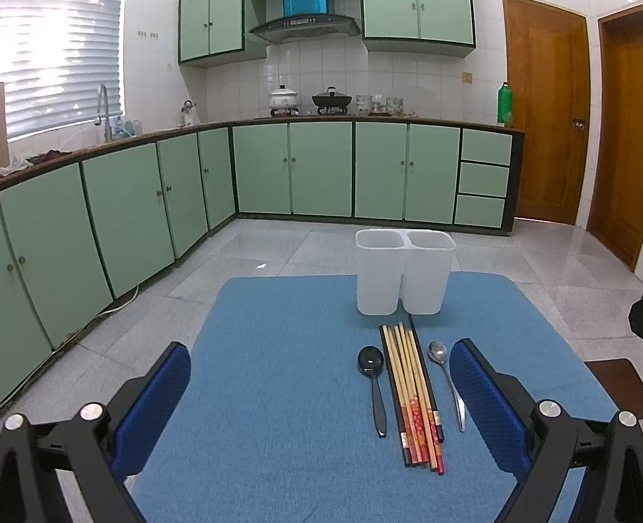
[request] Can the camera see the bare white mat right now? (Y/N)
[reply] N
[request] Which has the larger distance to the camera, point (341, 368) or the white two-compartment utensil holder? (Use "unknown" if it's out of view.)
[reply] Checking point (341, 368) against the white two-compartment utensil holder, the farther from the camera turns out to be the white two-compartment utensil holder.
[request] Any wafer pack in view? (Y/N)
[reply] N
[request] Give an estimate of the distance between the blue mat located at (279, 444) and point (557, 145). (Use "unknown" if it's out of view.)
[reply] The direct distance between the blue mat located at (279, 444) and point (557, 145) works out to 9.9 ft.
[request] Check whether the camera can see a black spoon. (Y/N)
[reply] Y
